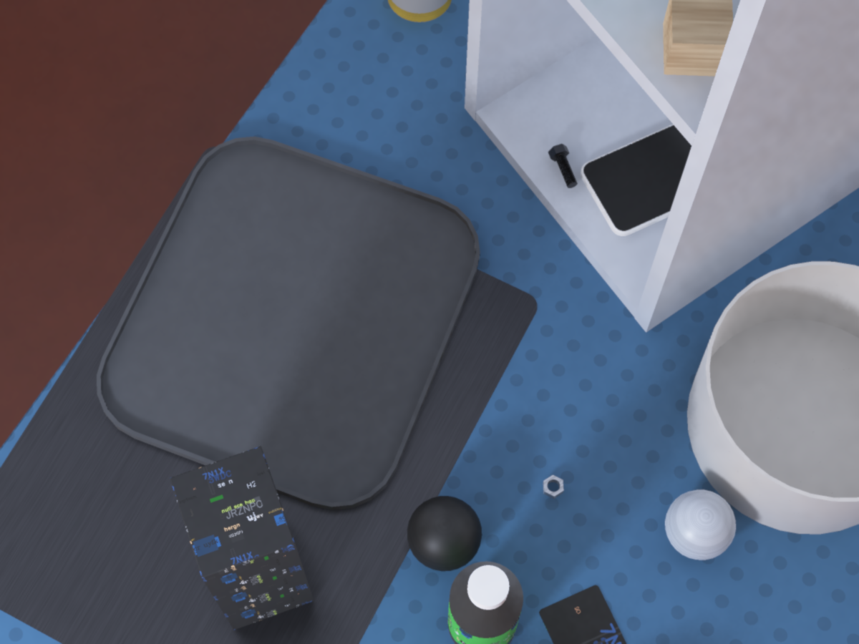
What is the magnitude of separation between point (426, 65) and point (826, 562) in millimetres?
575

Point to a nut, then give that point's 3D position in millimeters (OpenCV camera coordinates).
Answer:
(555, 480), at (106, 133, 1321)

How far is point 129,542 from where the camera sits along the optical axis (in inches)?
51.48

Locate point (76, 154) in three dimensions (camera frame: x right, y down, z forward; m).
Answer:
(-0.492, -0.234, 2.202)

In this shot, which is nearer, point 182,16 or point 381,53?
point 381,53

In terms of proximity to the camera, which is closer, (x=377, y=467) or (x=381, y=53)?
(x=377, y=467)

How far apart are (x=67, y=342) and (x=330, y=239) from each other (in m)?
0.80

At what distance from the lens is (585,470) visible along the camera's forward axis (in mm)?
1331

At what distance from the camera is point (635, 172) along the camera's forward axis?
4.613ft

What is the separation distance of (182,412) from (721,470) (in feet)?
1.49

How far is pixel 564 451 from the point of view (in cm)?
133.7

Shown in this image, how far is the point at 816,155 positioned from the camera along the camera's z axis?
124.3 centimetres

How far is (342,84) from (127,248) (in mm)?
768

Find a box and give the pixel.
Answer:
[242, 538]

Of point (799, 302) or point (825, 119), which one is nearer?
point (825, 119)

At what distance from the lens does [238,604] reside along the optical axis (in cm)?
120.6

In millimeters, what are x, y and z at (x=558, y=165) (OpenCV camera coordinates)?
(115, -139, 1409)

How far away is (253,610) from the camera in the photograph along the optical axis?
124.4cm

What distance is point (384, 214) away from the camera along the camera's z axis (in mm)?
1414
